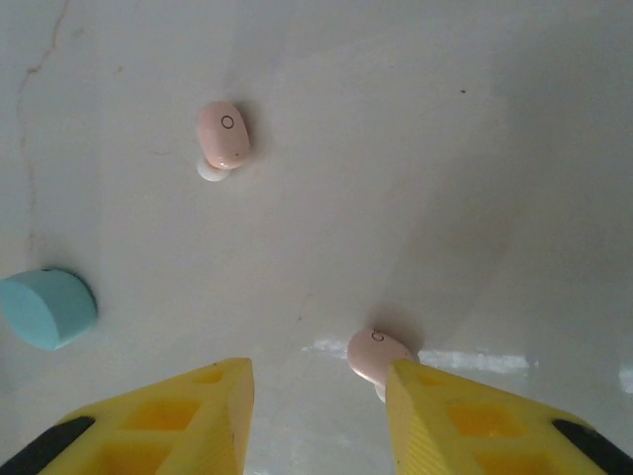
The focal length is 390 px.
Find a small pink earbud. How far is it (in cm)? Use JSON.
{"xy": [375, 352], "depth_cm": 12.3}
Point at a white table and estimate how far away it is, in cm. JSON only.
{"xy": [445, 148], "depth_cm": 10.2}
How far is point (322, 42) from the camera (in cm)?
10.8
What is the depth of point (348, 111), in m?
0.11
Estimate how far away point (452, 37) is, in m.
0.09
